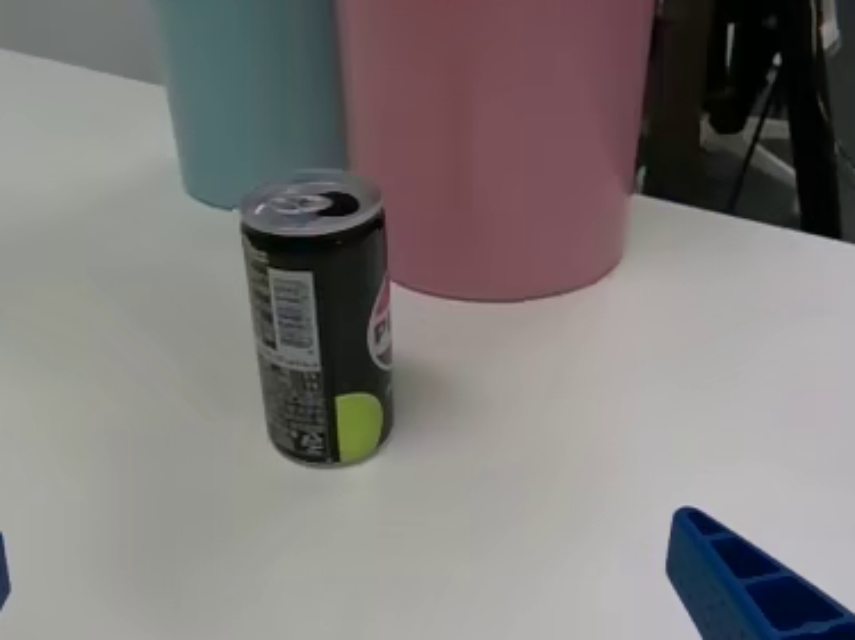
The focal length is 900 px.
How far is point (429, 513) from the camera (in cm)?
32.4
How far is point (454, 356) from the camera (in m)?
0.409
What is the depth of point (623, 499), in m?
0.323
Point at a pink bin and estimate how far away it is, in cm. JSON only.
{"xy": [495, 3], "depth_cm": 37.1}
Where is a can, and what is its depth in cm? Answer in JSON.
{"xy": [318, 263], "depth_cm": 30.4}
